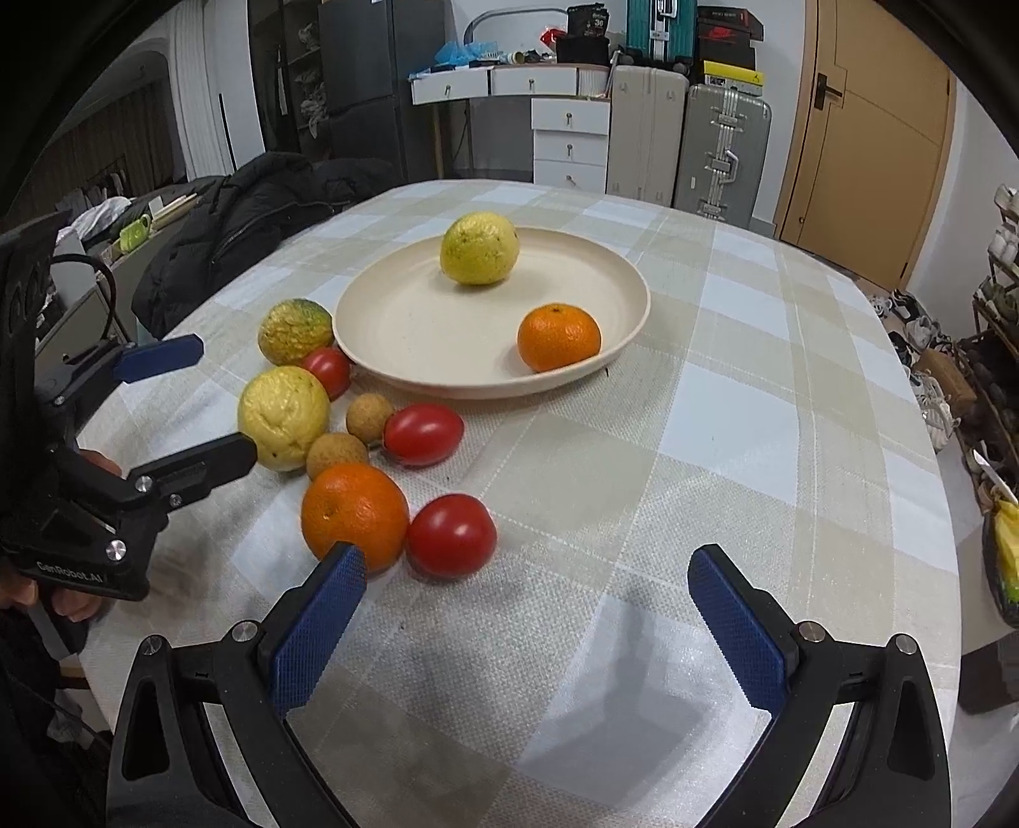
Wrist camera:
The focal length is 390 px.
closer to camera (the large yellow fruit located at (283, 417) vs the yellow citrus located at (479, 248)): large yellow fruit
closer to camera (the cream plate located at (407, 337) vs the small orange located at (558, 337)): small orange
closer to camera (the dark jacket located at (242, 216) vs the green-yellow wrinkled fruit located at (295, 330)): green-yellow wrinkled fruit
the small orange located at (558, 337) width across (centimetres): 4.4
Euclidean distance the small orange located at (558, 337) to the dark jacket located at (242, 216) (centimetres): 79.1
